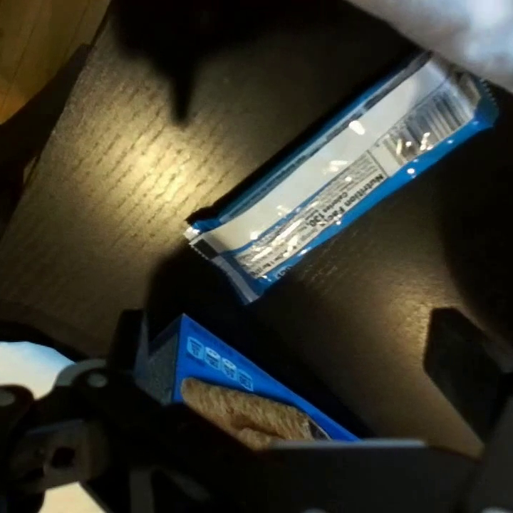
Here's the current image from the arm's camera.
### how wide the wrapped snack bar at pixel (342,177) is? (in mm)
42 mm.

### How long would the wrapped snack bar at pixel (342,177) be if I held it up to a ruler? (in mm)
138 mm.

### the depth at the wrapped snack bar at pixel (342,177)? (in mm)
234 mm.

